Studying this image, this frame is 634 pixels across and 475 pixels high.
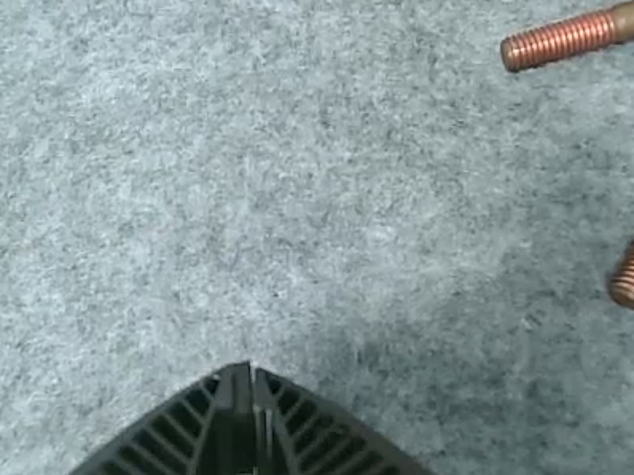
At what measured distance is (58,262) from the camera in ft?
0.603

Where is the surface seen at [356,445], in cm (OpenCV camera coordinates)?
(0.6, 3.1, 10.7)

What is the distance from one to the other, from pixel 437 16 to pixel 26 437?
5.91 inches

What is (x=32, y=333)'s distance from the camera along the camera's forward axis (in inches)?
6.96

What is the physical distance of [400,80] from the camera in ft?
0.632

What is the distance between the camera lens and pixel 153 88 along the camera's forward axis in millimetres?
202

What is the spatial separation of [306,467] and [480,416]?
0.066 m

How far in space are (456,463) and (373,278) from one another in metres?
0.045

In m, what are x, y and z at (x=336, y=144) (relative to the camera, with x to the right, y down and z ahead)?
(0.005, -0.024, 0.188)

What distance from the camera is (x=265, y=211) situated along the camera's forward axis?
18.3cm

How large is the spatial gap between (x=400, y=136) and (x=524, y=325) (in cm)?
5.7

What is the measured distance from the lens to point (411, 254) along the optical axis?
0.174 m

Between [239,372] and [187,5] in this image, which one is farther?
[187,5]

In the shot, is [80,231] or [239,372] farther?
[80,231]

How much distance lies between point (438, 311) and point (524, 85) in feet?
0.209

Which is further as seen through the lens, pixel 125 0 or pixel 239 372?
pixel 125 0

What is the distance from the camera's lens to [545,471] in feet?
0.501

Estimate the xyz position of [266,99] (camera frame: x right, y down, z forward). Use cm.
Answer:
(-1.4, -3.7, 19.6)

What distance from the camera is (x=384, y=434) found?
159 millimetres

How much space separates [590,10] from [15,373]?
0.172m

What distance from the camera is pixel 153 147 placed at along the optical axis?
0.637 ft
